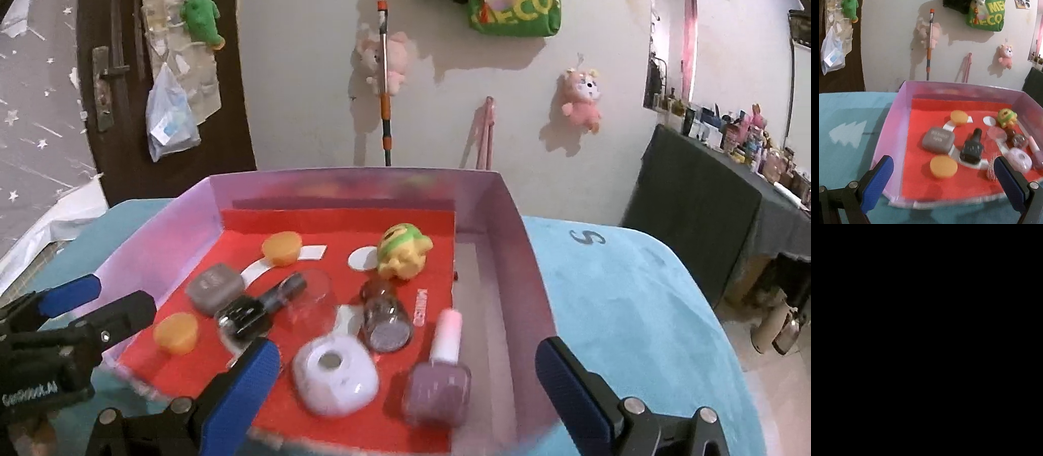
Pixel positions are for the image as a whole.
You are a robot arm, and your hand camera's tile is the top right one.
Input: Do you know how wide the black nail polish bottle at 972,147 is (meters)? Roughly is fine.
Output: 0.03 m.
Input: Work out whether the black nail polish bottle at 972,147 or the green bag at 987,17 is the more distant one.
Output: The green bag.
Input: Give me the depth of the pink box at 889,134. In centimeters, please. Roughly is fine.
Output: 17 cm.
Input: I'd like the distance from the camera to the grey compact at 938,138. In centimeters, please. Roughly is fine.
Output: 21 cm.
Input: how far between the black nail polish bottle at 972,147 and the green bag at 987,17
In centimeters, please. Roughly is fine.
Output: 106 cm.
